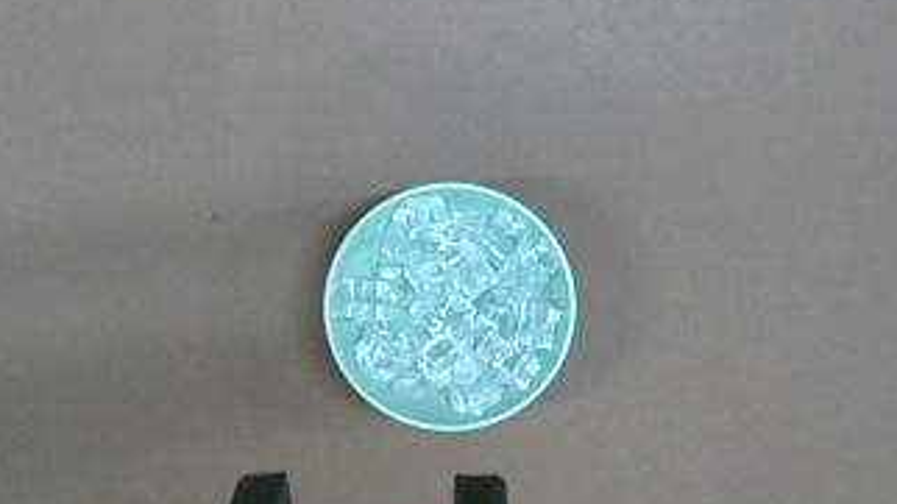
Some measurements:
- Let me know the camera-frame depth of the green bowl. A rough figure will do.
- 58 centimeters.
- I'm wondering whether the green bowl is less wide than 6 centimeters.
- Nope.
